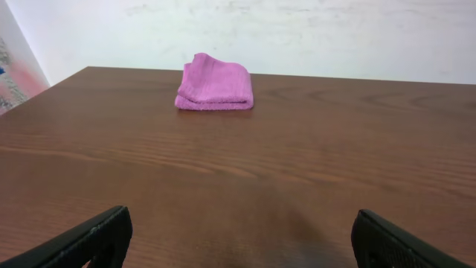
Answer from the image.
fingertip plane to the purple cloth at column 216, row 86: 406 millimetres
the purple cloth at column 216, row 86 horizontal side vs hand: Left
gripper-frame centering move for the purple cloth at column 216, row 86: 47 millimetres left; 56 millimetres down
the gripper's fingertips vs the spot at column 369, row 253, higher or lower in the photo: Higher
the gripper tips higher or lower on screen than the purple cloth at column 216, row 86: Lower
